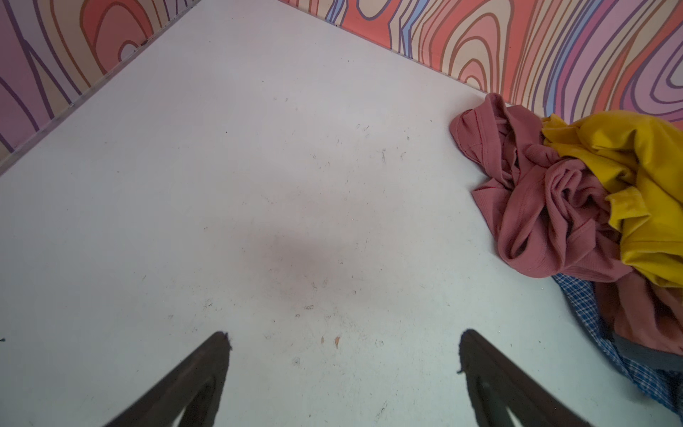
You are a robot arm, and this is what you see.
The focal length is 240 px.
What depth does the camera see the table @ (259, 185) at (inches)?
Roughly 9.6 inches.
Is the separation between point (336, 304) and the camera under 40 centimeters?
Yes.
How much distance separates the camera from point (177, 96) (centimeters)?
Roughly 26.5 centimeters.
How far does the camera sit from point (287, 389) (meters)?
Roughly 0.182 meters.
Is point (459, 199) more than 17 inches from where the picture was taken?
No.
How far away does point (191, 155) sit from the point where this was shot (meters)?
Roughly 0.241 meters.
